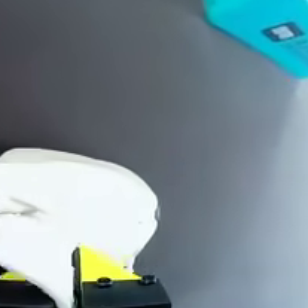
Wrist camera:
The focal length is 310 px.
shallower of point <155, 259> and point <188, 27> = point <155, 259>
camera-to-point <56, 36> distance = 24 cm
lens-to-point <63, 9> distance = 24 cm
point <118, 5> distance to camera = 29 cm
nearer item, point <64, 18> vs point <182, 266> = point <64, 18>
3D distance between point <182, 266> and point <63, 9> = 29 cm
